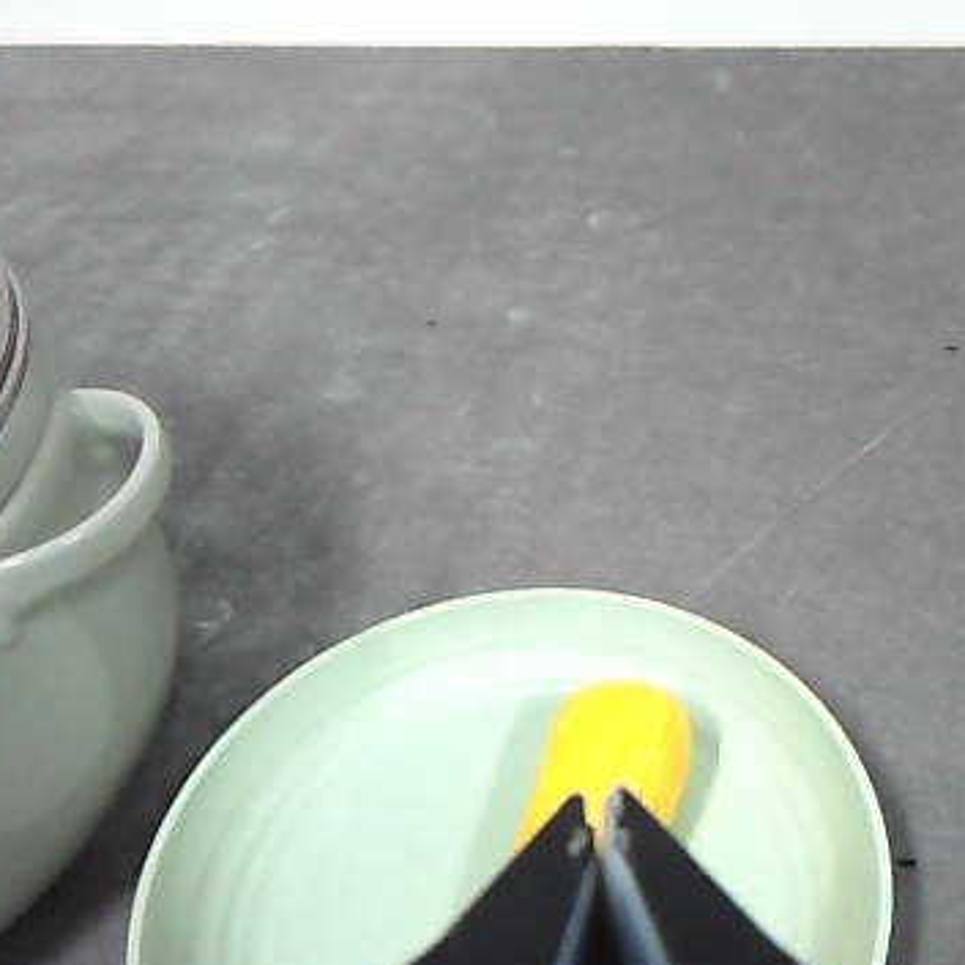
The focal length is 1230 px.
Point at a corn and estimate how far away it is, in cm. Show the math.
Position in the image: (619, 750)
Edges: (538, 768), (692, 744)
Size in the image = sqrt((692 - 538)^2 + (768 - 744)^2) = 156 px
Real size: about 4.4 cm
Depth = focal length * real size / size in the image = 1230 * 4.4 / 156 = 34.7 cm
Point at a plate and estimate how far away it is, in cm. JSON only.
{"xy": [334, 837], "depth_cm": 36.4}
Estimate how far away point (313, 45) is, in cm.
78.8
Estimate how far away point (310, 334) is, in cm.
55.9
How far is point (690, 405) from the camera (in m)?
0.497
